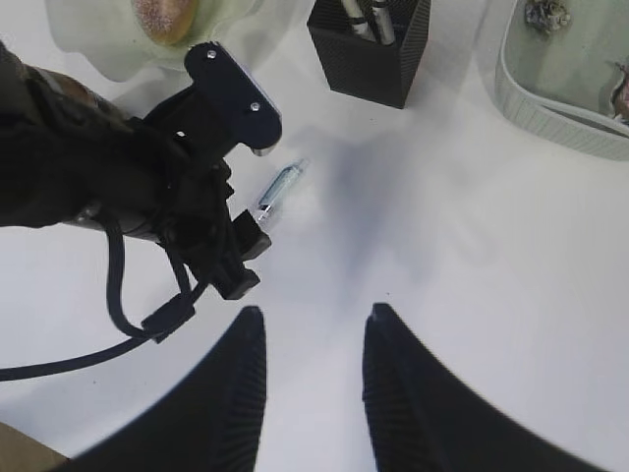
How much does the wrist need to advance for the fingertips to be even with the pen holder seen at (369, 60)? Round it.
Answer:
Around 28 cm.
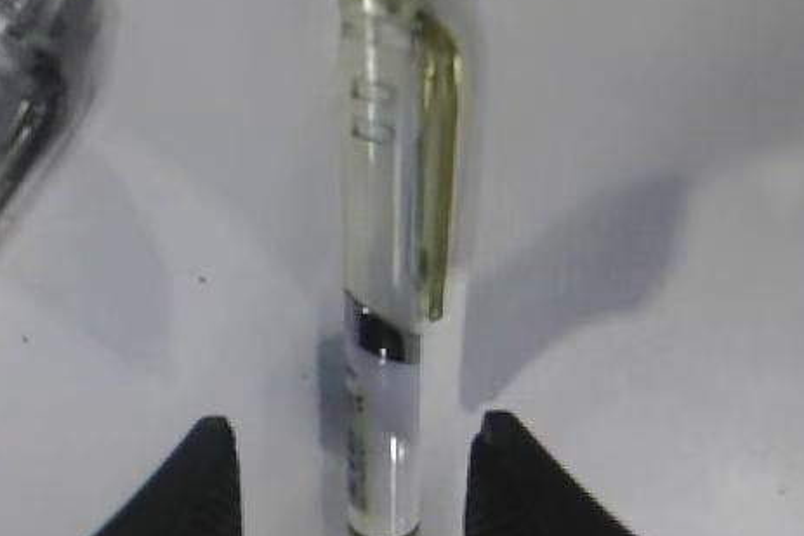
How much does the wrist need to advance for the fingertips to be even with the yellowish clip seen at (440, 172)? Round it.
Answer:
Around 1 cm.
